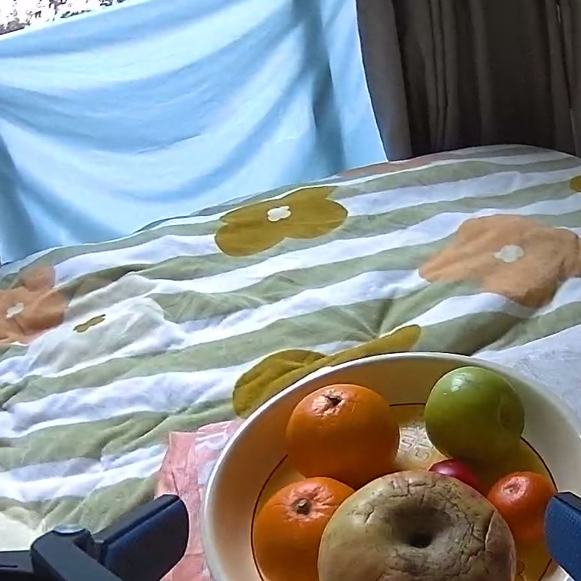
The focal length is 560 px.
> For grasp planning: is the width of the green apple more than 12cm?
Options: Yes | No
No
> Could you check if the orange cloth at (x=186, y=473) is to the left or right of the green apple in this image?
Options: left | right
left
> The location of the small tangerine at (x=517, y=501): how do I move the green apple at (x=474, y=416) there, using the camera's left/right, up/down and forward/back?
Options: right by 1.5cm, up by 3.7cm, back by 3.3cm | right by 1.5cm, down by 3.7cm, back by 3.3cm
right by 1.5cm, down by 3.7cm, back by 3.3cm
> The small tangerine: which way does the bowl at (x=229, y=487) have to move to get there, right or left?
Options: right | left
right
